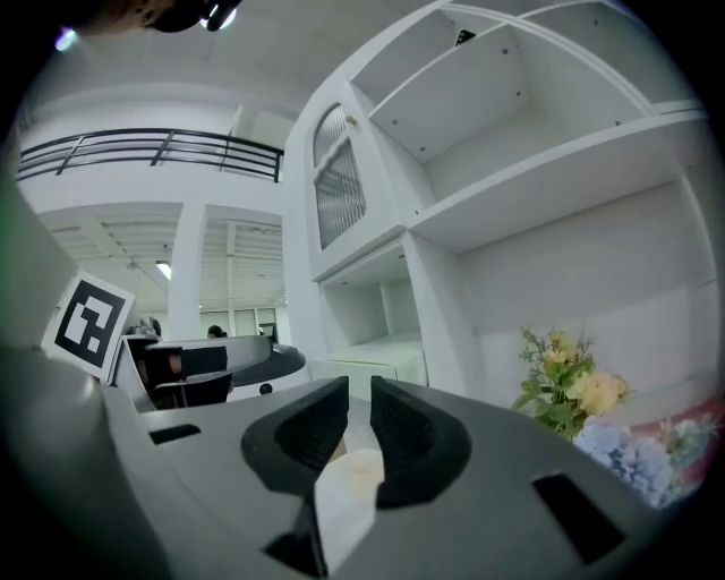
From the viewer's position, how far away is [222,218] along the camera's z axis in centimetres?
134.2

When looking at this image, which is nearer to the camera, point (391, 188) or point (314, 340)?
point (391, 188)

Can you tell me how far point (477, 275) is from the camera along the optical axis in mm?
372

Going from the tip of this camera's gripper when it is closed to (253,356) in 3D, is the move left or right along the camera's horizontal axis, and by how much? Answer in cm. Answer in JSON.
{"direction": "left", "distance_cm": 8.0}

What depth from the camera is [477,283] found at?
37.2 centimetres

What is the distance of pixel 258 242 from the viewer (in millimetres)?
2256

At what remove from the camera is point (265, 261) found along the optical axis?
106.85 inches

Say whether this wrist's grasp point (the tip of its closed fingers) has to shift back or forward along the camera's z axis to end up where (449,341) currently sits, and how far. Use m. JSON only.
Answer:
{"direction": "forward", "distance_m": 0.153}

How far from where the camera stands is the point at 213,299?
3397 millimetres

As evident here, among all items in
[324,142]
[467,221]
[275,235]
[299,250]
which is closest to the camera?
[467,221]

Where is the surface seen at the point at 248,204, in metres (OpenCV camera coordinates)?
(-1.098, -0.843, 1.374)

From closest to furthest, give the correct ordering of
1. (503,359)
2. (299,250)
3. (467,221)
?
(467,221) → (503,359) → (299,250)

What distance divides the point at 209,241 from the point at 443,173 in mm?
2702

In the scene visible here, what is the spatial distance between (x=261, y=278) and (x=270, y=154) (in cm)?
237.0

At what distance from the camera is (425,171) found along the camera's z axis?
44.1 centimetres

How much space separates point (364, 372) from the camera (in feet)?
0.720

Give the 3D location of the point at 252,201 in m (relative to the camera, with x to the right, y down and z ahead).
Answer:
(-1.083, -0.892, 1.400)

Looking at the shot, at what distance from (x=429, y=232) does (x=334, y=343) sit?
1.069 ft

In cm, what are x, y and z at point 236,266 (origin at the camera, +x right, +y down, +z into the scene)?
(-220.6, -43.5, 259.1)

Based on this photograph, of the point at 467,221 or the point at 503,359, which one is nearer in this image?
the point at 467,221

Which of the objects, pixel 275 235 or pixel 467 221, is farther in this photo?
pixel 275 235

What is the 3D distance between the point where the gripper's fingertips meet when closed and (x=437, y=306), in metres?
0.196

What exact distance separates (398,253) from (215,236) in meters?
2.532

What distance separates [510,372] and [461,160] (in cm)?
56.0

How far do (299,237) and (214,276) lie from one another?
282.7 centimetres

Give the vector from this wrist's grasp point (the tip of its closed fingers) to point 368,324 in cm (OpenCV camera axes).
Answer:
(2.6, 4.4, 38.9)

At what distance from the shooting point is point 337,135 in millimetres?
369
